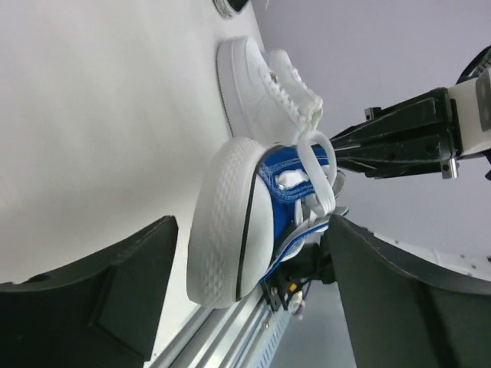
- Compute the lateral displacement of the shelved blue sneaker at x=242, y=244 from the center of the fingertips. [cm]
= left: 0.4
